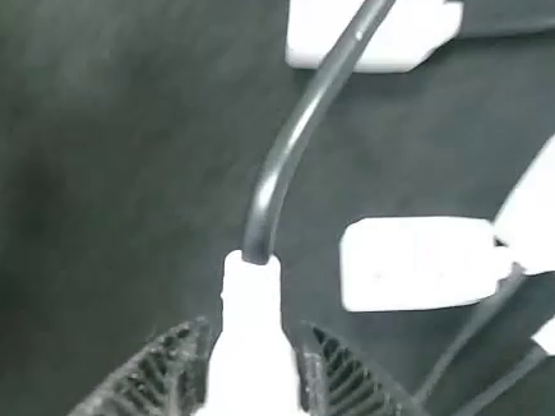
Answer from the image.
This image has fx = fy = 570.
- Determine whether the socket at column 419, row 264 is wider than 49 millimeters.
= No
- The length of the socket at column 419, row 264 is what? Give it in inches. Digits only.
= 2.2
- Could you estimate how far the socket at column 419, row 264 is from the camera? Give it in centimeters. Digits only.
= 19.0
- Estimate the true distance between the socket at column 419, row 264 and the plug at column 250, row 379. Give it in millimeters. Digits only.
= 89
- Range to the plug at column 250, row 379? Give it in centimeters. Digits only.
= 12.0
